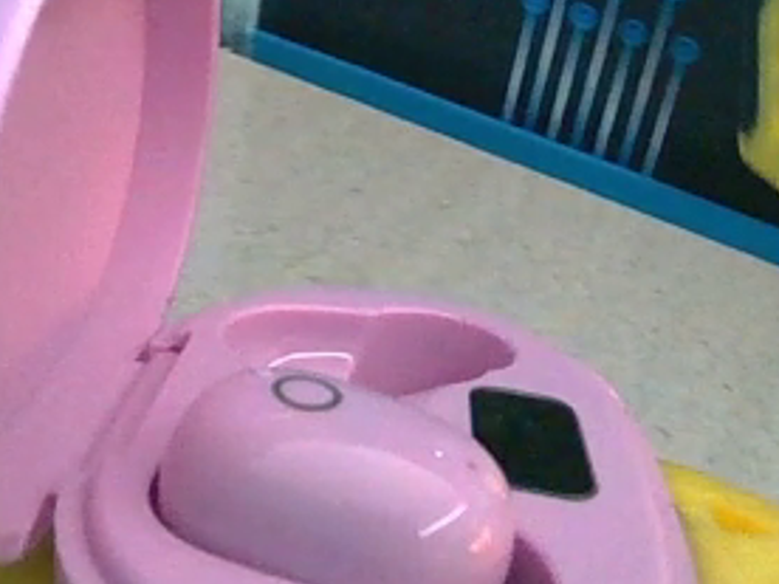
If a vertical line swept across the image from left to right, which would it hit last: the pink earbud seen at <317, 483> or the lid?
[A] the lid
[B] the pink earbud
B
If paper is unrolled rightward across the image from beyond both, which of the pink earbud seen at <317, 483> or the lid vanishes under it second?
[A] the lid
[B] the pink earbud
B
